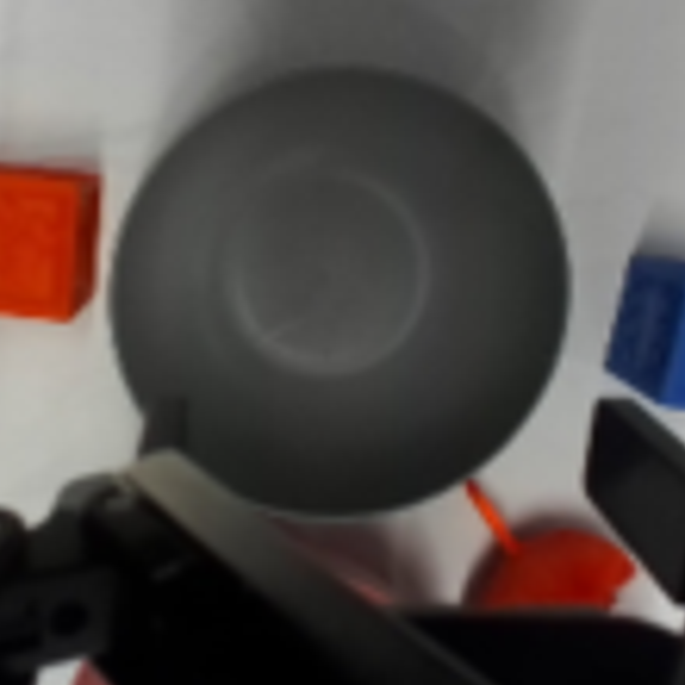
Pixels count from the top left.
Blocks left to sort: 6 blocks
Prompt: Relative to the camera, is the grey bowl at <339, 289> nearer than the surface at <102, 544>?
Response: no

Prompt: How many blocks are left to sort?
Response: 6 blocks

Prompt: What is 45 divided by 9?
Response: 45 divided by 9 is 5.

Prompt: Which would the camera see as farther away: the point at <15, 239> or the point at <551, 557>?
Response: the point at <551, 557>

Prompt: Depth to the surface at <96, 594>, please. (Unit: inches)
Response: 4.0 inches

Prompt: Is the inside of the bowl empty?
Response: Yes

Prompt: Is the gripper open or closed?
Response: Open

Prompt: How far back from the lens is the surface at <445, 557> in inches?
Response: 14.9 inches

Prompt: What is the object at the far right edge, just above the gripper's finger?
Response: A blue block

